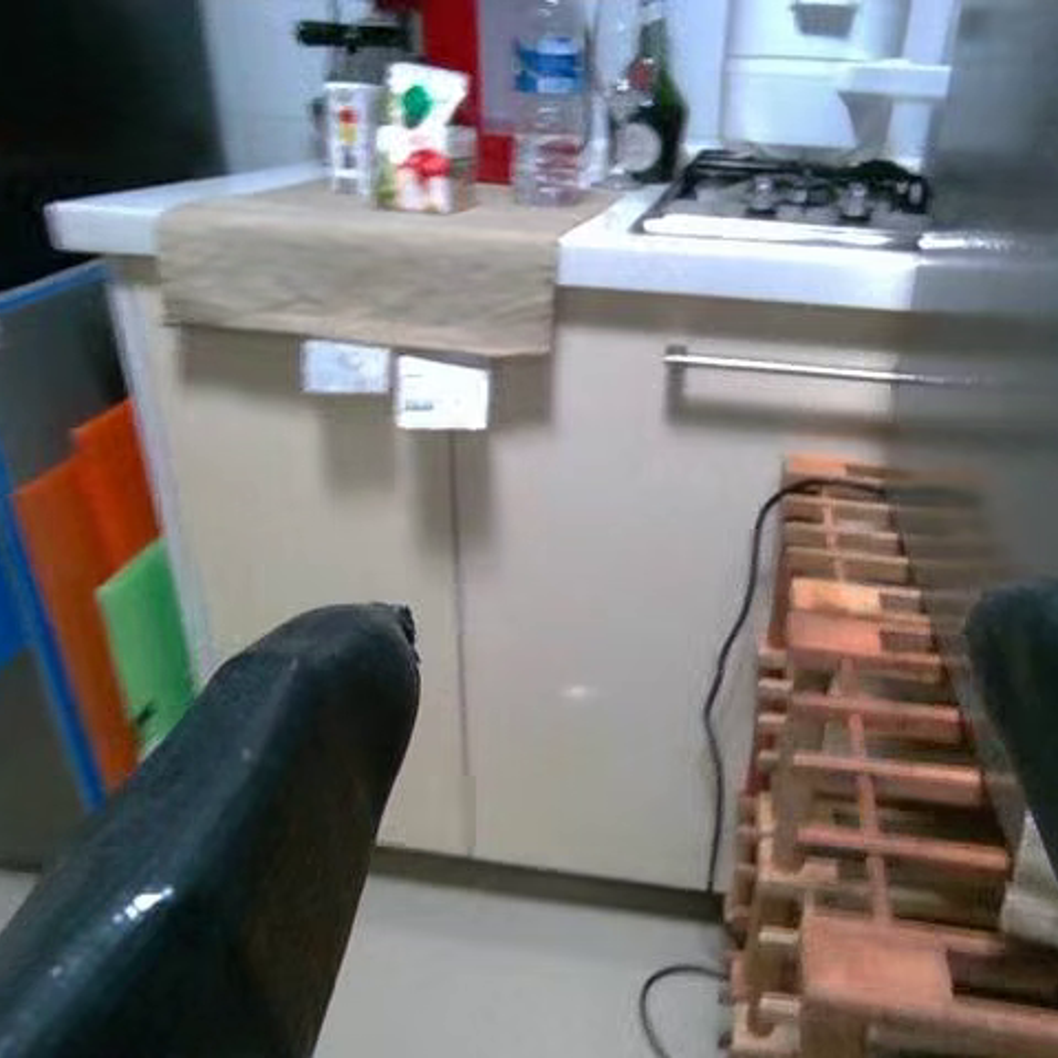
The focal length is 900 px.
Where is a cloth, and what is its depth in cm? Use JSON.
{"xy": [305, 263], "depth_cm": 68.5}
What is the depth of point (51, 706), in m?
0.82
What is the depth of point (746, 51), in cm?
86.7
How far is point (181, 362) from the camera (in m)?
0.76
